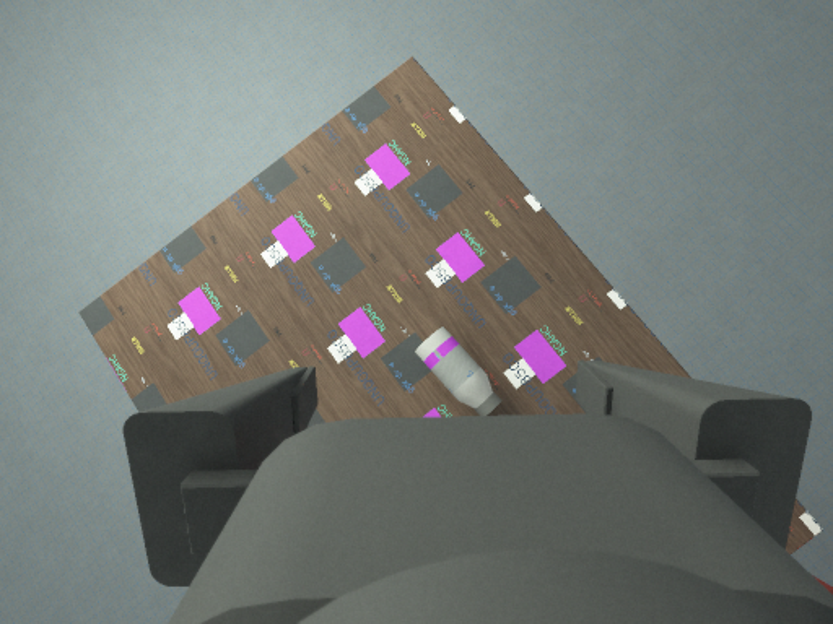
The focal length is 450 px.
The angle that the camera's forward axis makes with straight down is 10 degrees.
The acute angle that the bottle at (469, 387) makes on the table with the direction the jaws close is 50 degrees.
